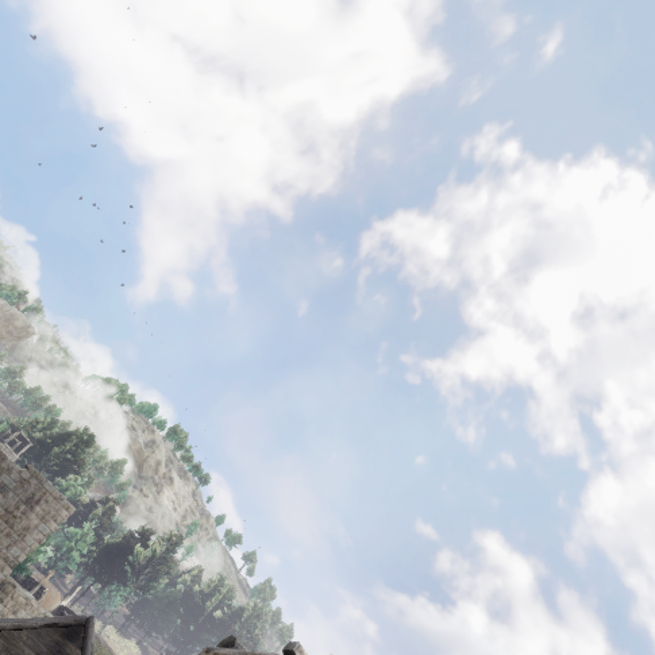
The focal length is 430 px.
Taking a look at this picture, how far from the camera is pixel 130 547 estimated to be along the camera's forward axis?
58.9m

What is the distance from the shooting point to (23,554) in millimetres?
25248

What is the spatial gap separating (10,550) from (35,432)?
2163 inches

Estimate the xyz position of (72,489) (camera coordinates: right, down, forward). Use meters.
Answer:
(-42.01, 26.81, 69.99)

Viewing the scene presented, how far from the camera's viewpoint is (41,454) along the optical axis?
64.7 m

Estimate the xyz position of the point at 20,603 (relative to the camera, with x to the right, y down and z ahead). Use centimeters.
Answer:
(-1848, 1664, 2563)

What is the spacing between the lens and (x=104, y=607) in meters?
68.0

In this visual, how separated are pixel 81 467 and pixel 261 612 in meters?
38.5

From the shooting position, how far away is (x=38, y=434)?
6592 cm

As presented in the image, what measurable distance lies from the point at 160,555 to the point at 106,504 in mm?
16864

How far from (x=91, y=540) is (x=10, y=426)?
2216 cm

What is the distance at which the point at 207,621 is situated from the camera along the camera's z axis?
7117 centimetres

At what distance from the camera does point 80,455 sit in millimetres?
66635

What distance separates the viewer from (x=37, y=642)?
19.3 m

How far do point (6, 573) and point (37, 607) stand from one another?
345 cm

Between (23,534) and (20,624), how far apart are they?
8.09 m

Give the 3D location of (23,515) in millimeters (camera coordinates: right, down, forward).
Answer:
(-18356, 11393, 25638)

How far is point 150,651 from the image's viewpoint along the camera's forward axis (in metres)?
77.6
